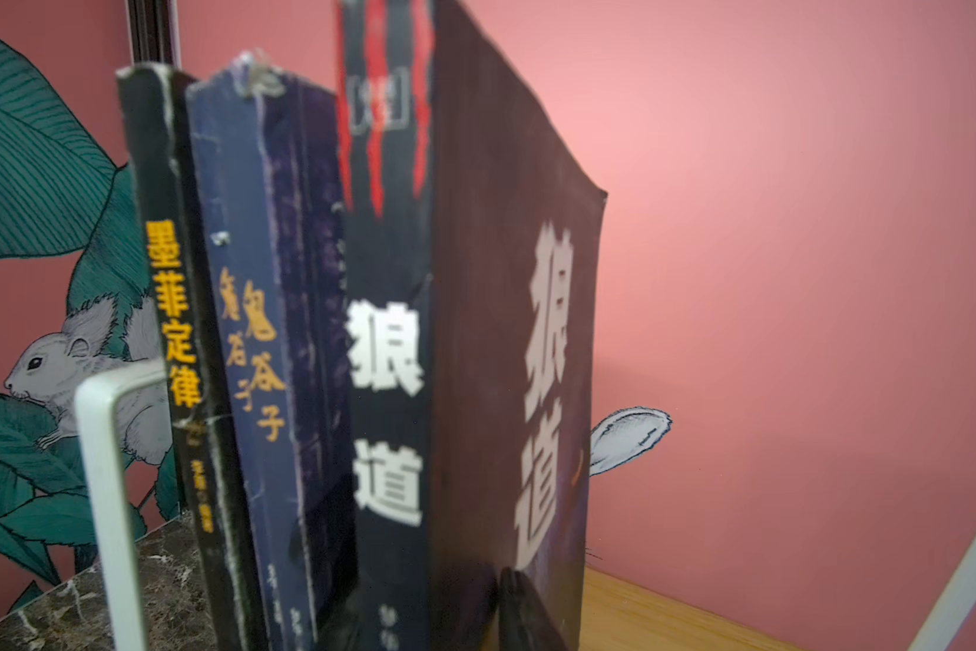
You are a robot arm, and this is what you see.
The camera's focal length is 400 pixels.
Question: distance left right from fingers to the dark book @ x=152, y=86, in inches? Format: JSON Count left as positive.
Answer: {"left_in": 2.0}

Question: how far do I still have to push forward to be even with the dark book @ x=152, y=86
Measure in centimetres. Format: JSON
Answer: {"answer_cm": 2.5}

